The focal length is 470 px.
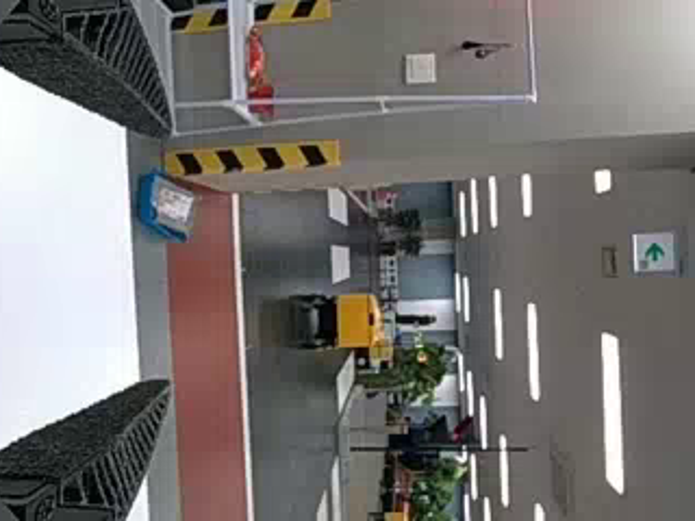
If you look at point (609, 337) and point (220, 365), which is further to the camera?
point (609, 337)

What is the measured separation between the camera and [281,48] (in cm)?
205.7

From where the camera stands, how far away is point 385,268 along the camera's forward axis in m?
12.170

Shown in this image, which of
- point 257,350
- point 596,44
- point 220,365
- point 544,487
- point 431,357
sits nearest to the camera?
point 596,44

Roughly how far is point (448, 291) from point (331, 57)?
34.054ft

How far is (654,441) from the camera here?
3120 millimetres

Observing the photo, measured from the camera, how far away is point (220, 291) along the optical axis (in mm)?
2810

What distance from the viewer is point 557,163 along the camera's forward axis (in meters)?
2.358

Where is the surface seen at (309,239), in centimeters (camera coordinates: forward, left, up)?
(537.4, 42.9, 23.5)

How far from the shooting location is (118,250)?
1.474 ft

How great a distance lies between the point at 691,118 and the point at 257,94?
1729 millimetres

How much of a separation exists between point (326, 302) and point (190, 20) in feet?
10.527

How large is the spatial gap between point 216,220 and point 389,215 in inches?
379.58

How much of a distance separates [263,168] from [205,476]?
64.91 inches

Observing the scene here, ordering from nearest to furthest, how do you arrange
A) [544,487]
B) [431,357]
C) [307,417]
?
1. [307,417]
2. [544,487]
3. [431,357]

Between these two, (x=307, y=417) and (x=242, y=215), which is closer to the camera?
(x=242, y=215)

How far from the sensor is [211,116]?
207.5 centimetres

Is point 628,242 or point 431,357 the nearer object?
point 628,242

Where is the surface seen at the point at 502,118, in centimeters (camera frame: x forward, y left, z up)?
(192.7, -64.4, 59.0)

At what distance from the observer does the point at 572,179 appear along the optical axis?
4512 mm

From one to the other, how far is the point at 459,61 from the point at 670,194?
180.3cm

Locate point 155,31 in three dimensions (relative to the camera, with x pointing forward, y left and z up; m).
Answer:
(1.954, 0.797, 0.953)

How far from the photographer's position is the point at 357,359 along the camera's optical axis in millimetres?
8772
